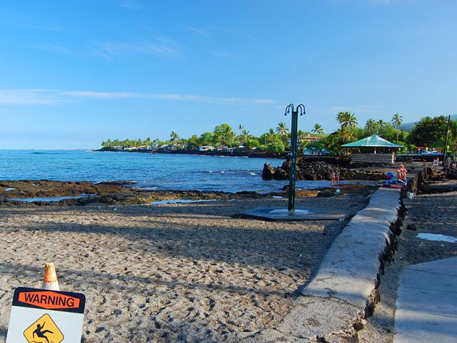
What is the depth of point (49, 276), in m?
3.352
